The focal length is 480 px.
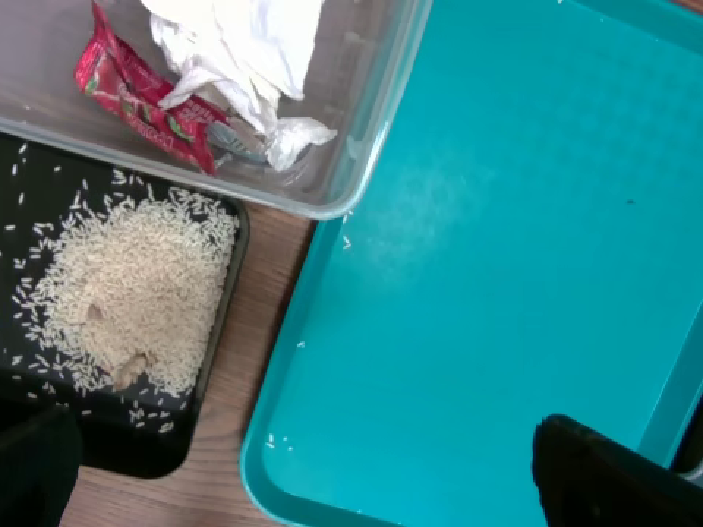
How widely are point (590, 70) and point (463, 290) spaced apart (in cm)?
17.1

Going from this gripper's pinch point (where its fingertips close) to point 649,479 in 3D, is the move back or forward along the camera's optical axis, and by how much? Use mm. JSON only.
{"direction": "back", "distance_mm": 24}

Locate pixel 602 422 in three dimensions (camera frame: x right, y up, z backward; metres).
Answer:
(0.187, -0.119, -0.369)

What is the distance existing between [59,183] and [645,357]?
16.81 inches

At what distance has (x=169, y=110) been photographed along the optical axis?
9.19 inches

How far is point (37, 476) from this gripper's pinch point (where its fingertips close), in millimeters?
48

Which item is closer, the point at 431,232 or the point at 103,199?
the point at 103,199

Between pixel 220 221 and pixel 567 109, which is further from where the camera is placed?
pixel 567 109

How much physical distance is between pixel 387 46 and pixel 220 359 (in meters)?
0.22

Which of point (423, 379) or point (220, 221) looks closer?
point (220, 221)

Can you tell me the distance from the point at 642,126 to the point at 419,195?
0.16 meters

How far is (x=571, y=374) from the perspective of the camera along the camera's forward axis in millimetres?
360

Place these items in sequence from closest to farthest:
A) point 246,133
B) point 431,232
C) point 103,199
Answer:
point 246,133
point 103,199
point 431,232

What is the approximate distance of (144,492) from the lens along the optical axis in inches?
12.74

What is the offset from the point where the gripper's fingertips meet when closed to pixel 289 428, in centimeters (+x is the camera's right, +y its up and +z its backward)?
(-3.5, -8.2, -23.8)

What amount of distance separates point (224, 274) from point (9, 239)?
5.48 inches

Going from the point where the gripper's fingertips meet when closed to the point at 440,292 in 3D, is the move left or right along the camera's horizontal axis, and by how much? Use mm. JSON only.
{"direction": "right", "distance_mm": 70}

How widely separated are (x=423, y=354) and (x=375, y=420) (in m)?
0.06

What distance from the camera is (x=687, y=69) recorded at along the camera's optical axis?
34.4 cm

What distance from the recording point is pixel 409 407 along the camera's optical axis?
344 mm

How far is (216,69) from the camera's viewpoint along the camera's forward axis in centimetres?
24.2

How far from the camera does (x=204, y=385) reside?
12.43 inches

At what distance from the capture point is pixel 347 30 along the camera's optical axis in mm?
292

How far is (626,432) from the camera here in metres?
0.37

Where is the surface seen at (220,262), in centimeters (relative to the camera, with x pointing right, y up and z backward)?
(-8.7, 0.0, -30.8)

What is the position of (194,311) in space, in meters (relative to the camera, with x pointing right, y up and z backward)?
(-0.105, -0.032, -0.309)

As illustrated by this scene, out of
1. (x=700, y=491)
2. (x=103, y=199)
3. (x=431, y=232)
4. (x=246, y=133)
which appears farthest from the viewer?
(x=431, y=232)
